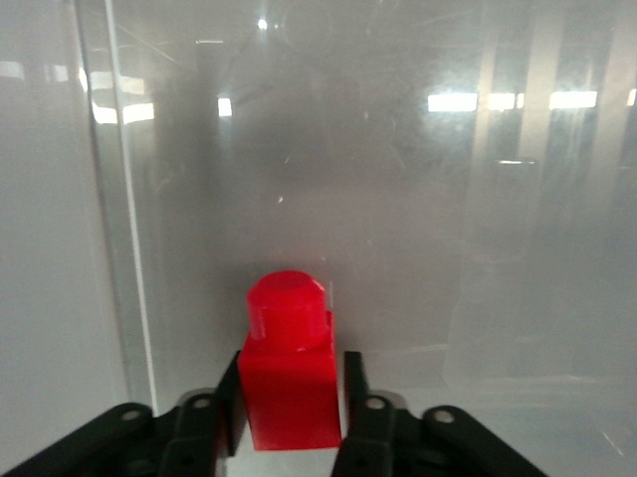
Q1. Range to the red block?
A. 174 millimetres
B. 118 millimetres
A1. B. 118 millimetres

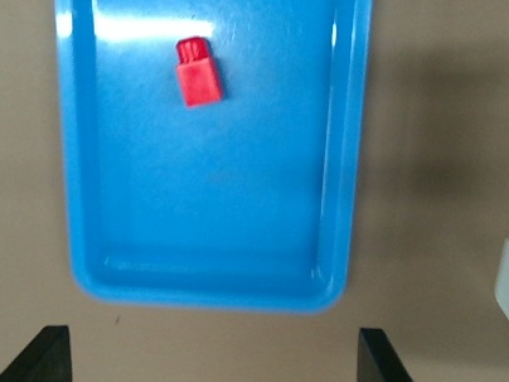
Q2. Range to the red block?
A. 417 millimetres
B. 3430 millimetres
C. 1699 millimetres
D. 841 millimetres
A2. A. 417 millimetres

